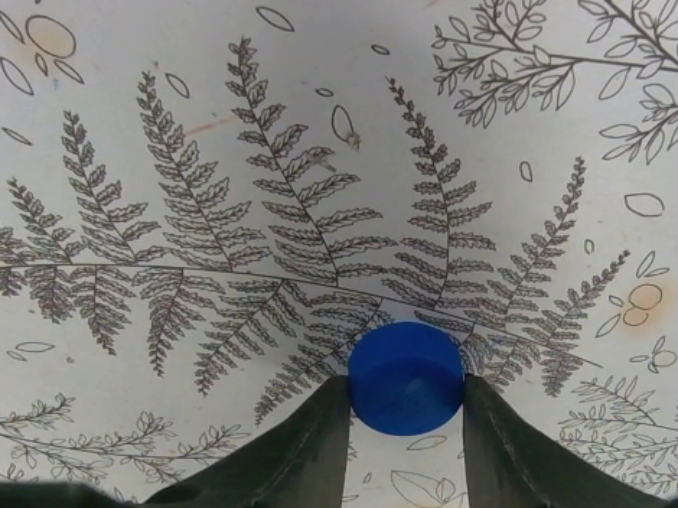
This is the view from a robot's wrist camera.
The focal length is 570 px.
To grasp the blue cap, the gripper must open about 3 centimetres.
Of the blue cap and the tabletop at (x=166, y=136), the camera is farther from the blue cap.
